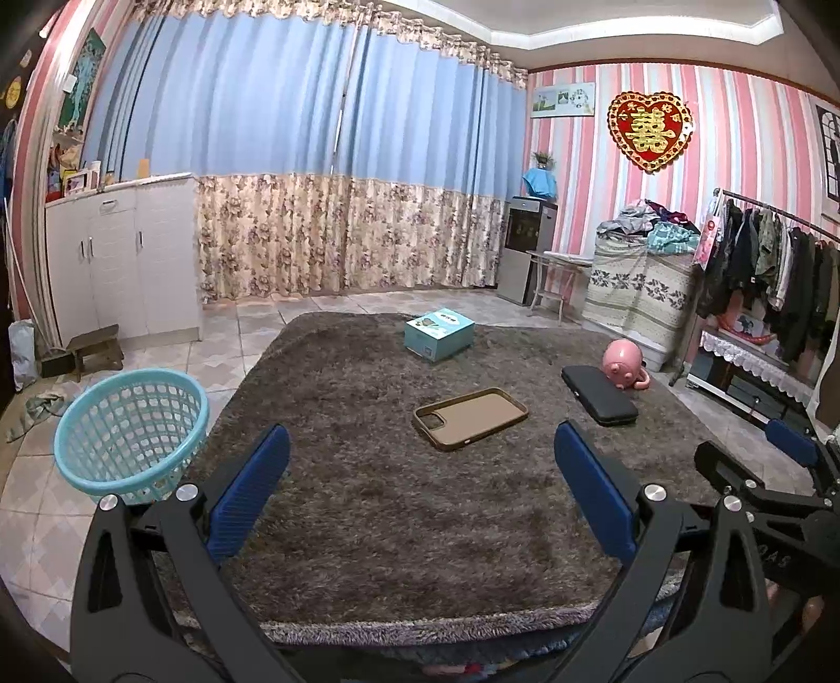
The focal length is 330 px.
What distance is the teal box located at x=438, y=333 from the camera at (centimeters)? Approximately 52.9cm
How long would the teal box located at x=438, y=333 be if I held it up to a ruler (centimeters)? Approximately 12.8cm
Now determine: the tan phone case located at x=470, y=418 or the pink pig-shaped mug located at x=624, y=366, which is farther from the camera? The pink pig-shaped mug
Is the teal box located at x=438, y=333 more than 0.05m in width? Yes
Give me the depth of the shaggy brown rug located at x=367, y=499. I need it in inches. Approximately 10.5in
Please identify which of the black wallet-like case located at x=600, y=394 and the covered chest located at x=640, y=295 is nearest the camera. The black wallet-like case
